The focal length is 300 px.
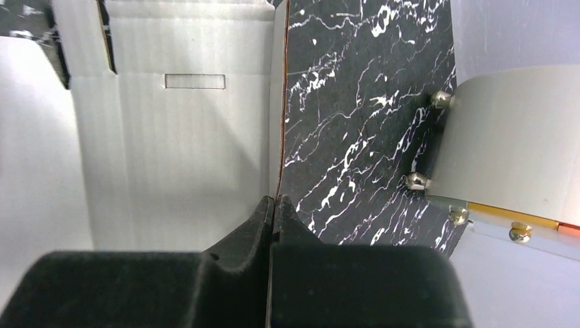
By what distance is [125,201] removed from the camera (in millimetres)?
161

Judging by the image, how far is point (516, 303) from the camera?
0.56 metres

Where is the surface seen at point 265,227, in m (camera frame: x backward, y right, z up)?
(-0.100, -0.008, -0.020)

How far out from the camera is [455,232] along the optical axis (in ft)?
2.11

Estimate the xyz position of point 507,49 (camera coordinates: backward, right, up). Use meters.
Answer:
(-0.438, 0.324, 0.176)

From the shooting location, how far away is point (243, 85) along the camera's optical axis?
0.519 feet

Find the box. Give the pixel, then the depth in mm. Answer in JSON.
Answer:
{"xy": [185, 157], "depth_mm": 159}

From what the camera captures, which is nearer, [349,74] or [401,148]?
[349,74]

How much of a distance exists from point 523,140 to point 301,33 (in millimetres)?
262

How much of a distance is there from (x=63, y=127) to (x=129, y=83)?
0.133ft

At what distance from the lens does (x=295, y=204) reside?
0.937ft

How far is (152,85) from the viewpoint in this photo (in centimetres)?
15.4

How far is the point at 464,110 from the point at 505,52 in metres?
0.15

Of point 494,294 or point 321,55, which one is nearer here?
point 321,55

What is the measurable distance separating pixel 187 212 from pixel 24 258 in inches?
3.20

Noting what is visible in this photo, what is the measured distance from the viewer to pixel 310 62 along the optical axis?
0.866 ft

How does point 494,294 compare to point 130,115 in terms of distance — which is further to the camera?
point 494,294

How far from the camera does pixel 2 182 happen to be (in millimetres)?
138
